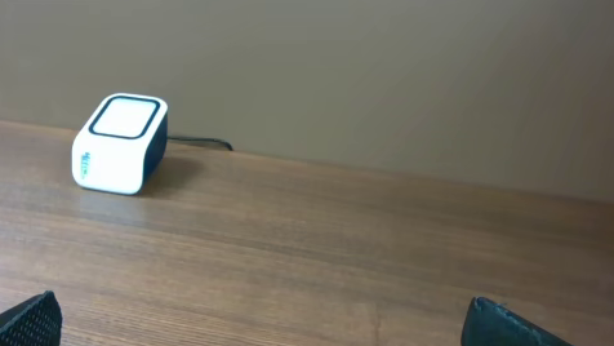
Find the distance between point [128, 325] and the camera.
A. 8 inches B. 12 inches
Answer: B.
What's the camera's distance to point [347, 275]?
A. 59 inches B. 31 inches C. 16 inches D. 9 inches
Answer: C.
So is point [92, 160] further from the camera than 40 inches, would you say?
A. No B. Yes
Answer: A.
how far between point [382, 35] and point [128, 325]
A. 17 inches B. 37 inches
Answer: A.
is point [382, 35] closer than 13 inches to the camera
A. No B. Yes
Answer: A.
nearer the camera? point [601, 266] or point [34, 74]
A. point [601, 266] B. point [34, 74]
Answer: A.
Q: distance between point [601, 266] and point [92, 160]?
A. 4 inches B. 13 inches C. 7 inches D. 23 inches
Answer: D.
